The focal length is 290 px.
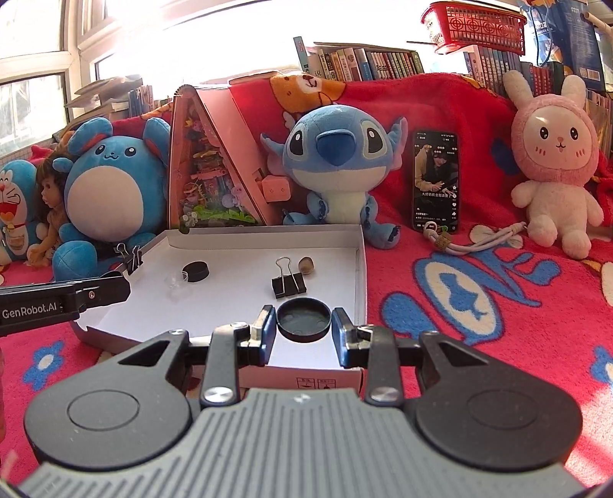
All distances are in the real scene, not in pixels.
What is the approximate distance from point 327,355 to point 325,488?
200 mm

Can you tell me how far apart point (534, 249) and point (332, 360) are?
0.337m

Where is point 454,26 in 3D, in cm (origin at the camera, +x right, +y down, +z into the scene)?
(27.4, -39.4, 34.7)

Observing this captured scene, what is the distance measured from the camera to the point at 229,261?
373mm

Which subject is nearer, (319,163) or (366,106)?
(319,163)

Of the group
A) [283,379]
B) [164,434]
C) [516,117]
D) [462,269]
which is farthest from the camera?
[516,117]

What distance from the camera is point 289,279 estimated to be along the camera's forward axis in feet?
1.001

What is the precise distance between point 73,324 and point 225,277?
196 mm

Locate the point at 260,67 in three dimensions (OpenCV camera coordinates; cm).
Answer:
(-10.0, -41.5, 57.4)

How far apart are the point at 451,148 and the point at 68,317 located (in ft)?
1.633

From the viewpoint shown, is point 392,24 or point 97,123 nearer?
point 97,123

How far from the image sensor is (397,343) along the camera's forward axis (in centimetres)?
8.7

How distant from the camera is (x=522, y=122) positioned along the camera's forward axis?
0.322m

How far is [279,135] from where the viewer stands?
1.462ft

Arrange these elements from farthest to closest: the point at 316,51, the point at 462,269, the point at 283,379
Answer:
the point at 316,51 → the point at 462,269 → the point at 283,379

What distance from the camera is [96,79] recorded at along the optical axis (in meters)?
0.639

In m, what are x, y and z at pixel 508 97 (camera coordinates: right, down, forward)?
(0.372, -0.265, 0.366)

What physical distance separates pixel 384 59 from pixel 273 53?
0.270 metres

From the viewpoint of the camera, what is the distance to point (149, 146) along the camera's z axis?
1.299 ft

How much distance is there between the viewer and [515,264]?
0.959ft

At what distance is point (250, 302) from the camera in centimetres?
29.4

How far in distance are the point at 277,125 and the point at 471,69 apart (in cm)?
36.2

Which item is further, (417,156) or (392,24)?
(392,24)
